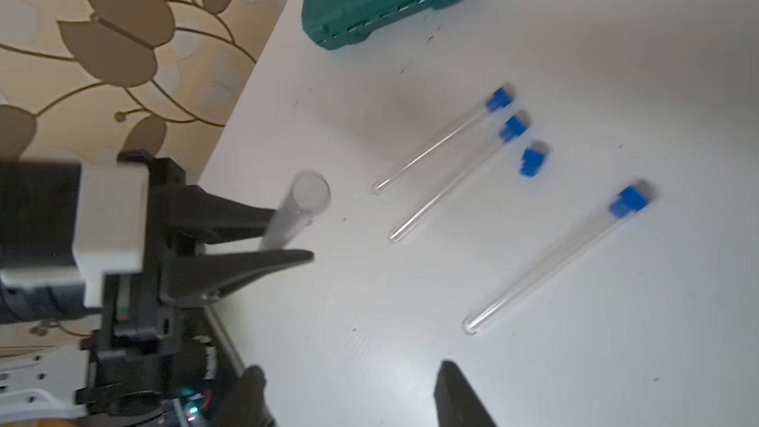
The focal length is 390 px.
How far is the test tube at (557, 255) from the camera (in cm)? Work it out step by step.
Physical size ≈ 16.2 cm
Edges: (463, 327), (643, 191)
Size in the image = √((643 − 463)² + (327 − 191)²) = 226 px
Distance from the camera = focal length × physical size ÷ size in the image = 390 × 16.2 ÷ 226 = 28.0 cm
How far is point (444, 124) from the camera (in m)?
0.387
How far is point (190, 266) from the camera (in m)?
0.204
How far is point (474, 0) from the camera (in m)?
0.405
